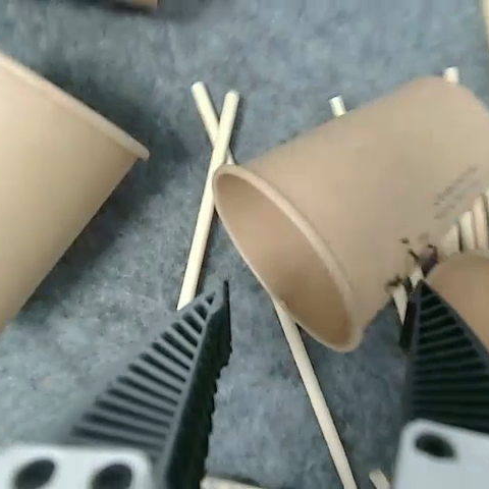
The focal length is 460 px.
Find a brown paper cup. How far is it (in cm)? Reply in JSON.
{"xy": [327, 216], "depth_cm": 12.7}
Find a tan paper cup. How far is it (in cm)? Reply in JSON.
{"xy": [40, 160], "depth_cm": 12.3}
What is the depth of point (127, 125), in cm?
19.3
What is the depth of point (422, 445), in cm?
7.5
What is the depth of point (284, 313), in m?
0.189
